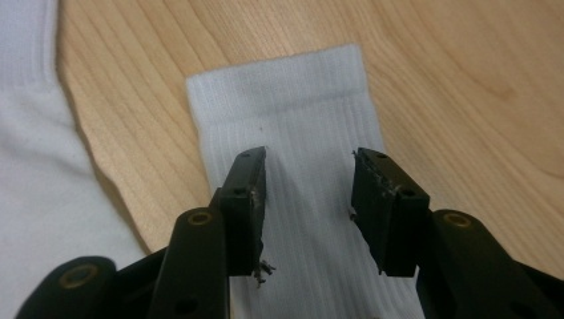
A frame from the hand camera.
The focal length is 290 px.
In terms of distance to the camera, between the point at x=524, y=302 and the point at x=338, y=47 the larger belongs to the point at x=338, y=47.
Measured from the camera, the white sock at x=293, y=105 is one hundred nineteen millimetres away.
The white sock at x=293, y=105 and the point at x=357, y=214 are fifty-one millimetres apart.
The point at x=357, y=214 sits ninety-four millimetres from the camera.
Looking through the camera, the point at x=165, y=230 is about one hundred eight millimetres away.
From the lens, the point at x=454, y=212 is about seventy millimetres away.
The camera is separated from the point at x=198, y=265 by fifty-five millimetres.
The depth of the point at x=397, y=134 is one hundred twenty-two millimetres.
